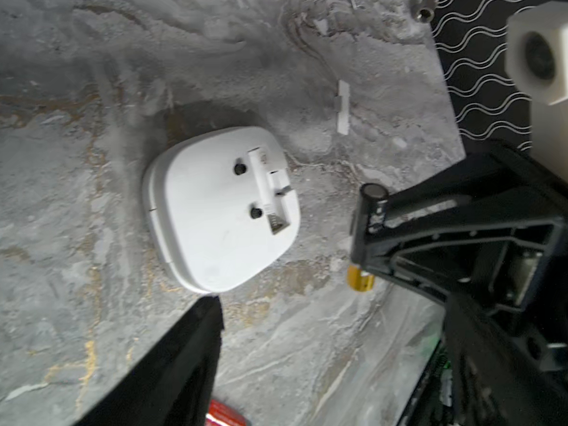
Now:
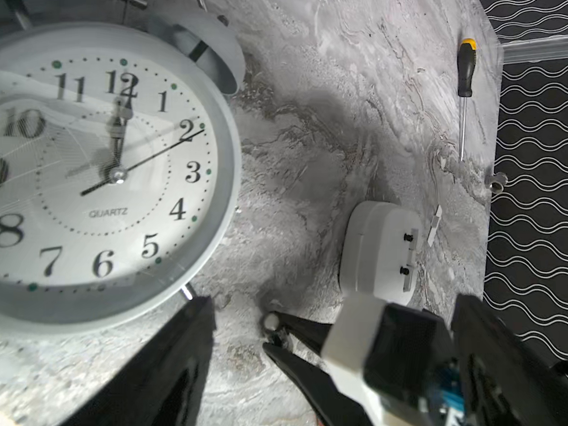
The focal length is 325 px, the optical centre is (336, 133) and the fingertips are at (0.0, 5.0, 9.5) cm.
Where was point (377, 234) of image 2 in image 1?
[164, 199]
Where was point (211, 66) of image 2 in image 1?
out of view
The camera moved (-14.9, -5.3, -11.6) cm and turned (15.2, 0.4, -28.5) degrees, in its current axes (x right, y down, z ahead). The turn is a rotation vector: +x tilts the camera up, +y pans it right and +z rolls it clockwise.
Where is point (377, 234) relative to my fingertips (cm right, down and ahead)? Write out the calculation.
In image 1: (164, 199)
Lens distortion: small
With the camera's turn undone = (164, 199) rotated by (-15.2, -0.4, 28.5) degrees = (119, 192)
Disparity in x = 119 − 377 = -258 px
Pixels from centre = 119 − 336 = -217 px
Depth = (focal length × move right − pixels from centre × move ahead) ÷ disparity = (325 × (-14.9) − (-217) × (-11.6)) ÷ (-258) = (-4842.5 − 2517.2) ÷ (-258) = -7359.7 ÷ (-258) = 28.5 cm
Right of the camera ≈ 3.7 cm
Down from the camera ≈ 8.3 cm
Offset = (right, down, depth) − fingertips = (3.7, 8.3, 28.5) − (0.0, 5.0, 9.5) = (3.7, 3.3, 19.0) cm
Between the fingers? no
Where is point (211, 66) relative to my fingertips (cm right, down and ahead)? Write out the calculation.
In image 1: out of view, so can't triangulate
Estimated depth ≈ 15.8 cm
Right of the camera ≈ -6.1 cm
Down from the camera ≈ -3.0 cm
Offset = (right, down, depth) − fingertips = (-6.1, -3.0, 15.8) − (0.0, 5.0, 9.5) = (-6.1, -8.0, 6.3) cm
Between the fingers? no
